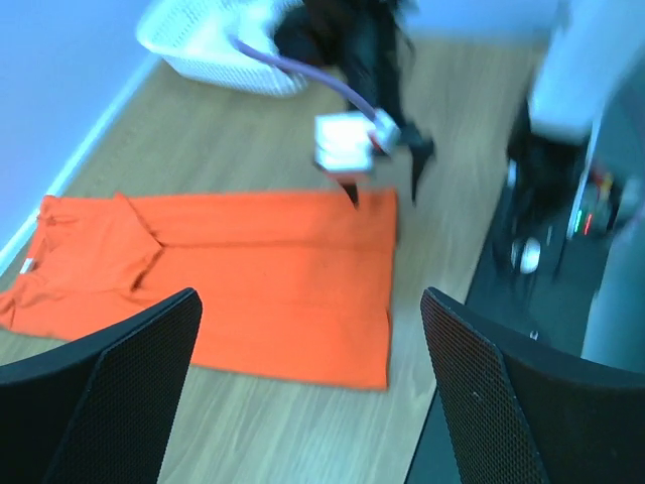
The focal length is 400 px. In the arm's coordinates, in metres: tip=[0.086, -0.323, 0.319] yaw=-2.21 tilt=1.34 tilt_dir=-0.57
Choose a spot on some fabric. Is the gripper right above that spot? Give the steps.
Fabric: at (287, 269)
Going straight down, the gripper lands at: (400, 383)
Error right in the picture ≈ -0.132 m
Error up in the picture ≈ 0.145 m
Picture right, in the arm's axes = (cos(yaw), sin(yaw)) = (cos(-2.21), sin(-2.21)) = (-0.597, -0.803)
Picture up, in the arm's axes = (-sin(yaw), cos(yaw)) = (0.803, -0.597)
Move = error right * picture right + error up * picture up = -0.132 * (-0.597, -0.803) + 0.145 * (0.803, -0.597) = (0.195, 0.019) m
Goal = tip + move = (0.086, -0.323) + (0.195, 0.019) = (0.281, -0.304) m
Distance to move = sqrt(0.195^2 + 0.019^2) = 0.196 m
Lined up (within 0.02 m)? 0.196 >= 0.02, so no
